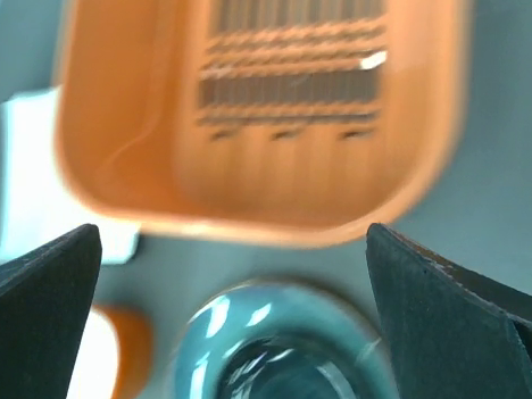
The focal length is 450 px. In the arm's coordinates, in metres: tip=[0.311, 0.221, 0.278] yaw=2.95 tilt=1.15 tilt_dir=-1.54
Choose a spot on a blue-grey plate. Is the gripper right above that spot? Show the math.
Blue-grey plate: at (279, 362)
Spot straight below the gripper: (310, 247)
Offset right in the image ≈ -0.074 m
Offset up in the image ≈ -0.086 m
Image right, in the arm's axes = (cos(yaw), sin(yaw)) = (cos(2.95), sin(2.95)) = (-0.982, 0.190)
Image up, in the arm's axes = (-sin(yaw), cos(yaw)) = (-0.190, -0.982)
Move = offset right × image right + offset up × image up = -0.074 × (-0.982, 0.190) + (-0.086) × (-0.190, -0.982) = (0.089, 0.070) m
Target = tip + move = (0.311, 0.221) + (0.089, 0.070) = (0.400, 0.291) m
Length of the move = √(0.089² + 0.070²) = 0.113 m
Lined up (within 0.02 m)? 0.113 ≥ 0.02, so no
